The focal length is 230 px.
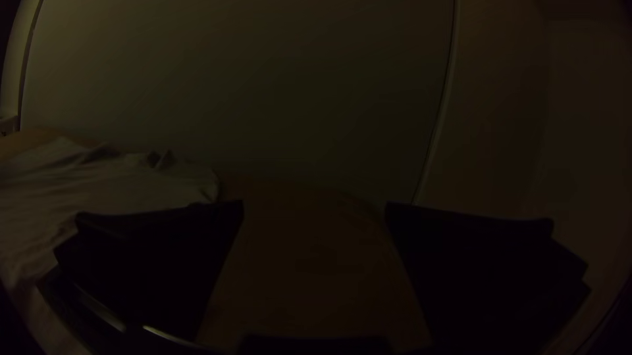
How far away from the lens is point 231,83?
519 millimetres

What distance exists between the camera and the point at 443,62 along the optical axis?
2.008ft

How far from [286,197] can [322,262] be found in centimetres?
20.8

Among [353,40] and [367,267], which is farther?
[353,40]

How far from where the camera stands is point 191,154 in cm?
53.9

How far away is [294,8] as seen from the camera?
0.50 m

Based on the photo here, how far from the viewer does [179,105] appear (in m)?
0.50

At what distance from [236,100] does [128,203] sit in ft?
1.17

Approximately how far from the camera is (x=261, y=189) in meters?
0.49

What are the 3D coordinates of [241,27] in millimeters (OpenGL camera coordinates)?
(-185, 308, -489)

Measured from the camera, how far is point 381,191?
679mm

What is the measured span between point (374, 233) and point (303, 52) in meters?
0.45

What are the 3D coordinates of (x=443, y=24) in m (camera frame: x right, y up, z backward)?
(0.427, 0.418, -0.578)

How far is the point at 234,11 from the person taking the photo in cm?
47.3

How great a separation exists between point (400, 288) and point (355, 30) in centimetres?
58.9

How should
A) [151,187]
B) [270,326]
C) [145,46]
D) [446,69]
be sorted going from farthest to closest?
[446,69], [145,46], [151,187], [270,326]

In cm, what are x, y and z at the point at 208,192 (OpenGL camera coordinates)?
(-20.4, -8.1, -39.6)

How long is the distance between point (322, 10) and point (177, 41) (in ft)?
1.28

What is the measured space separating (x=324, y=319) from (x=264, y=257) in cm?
12.0

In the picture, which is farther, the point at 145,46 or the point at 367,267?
the point at 145,46

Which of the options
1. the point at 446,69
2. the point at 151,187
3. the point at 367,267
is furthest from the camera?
the point at 446,69

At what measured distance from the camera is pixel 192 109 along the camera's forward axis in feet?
1.69
